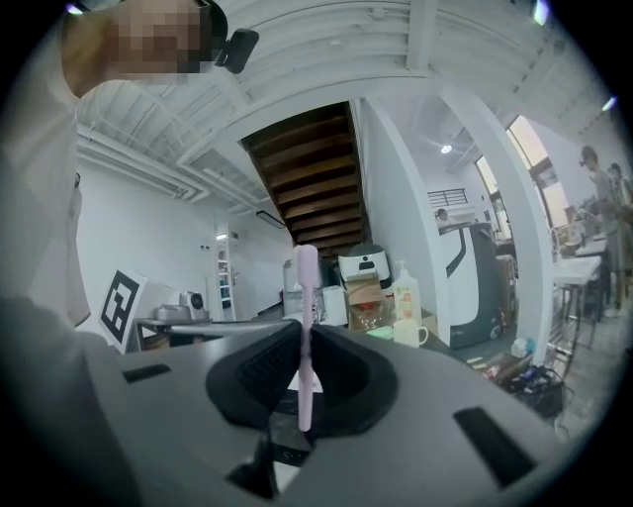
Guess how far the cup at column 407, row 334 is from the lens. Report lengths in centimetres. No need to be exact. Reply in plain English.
The range from the camera to the cup at column 407, row 334 is 39 cm.
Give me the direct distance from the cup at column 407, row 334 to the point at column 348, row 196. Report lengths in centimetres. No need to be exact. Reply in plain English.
The straight-line distance between the cup at column 407, row 334 and the point at column 348, row 196 is 195 cm.
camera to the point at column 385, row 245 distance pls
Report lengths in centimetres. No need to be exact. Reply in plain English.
Relative to the camera, the point at column 385, row 245 sits at a depth of 179 cm.
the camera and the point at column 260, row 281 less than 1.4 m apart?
Nope.
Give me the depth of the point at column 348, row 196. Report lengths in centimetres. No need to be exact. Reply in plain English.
The depth of the point at column 348, row 196 is 202 cm.
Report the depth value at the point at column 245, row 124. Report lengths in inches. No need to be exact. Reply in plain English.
Relative to the camera, the point at column 245, row 124 sits at a depth of 43 in.
